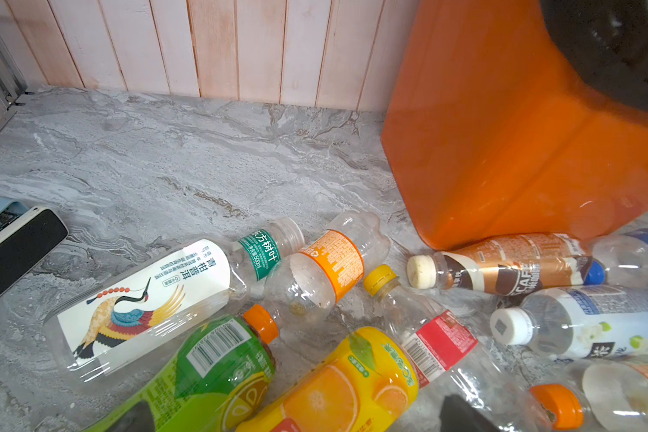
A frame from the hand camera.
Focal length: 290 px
1. For alignment with the yellow-labelled orange-juice bottle seen at (322, 412), is a rightward move of the end effector required? Answer in JSON.
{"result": true}
2. How far in front of the tool tip does the yellow-labelled orange-juice bottle seen at (322, 412) sit along the tool axis, ignoring sideways offset (cm)? Roughly is fine. Answer in JSON.
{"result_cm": 6}
